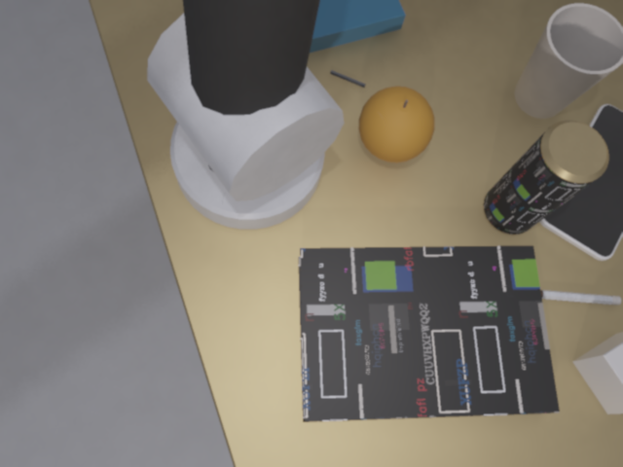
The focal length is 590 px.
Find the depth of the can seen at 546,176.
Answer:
around 45.5 cm
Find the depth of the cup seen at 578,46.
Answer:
around 57.4 cm
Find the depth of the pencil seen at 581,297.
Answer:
around 54.5 cm
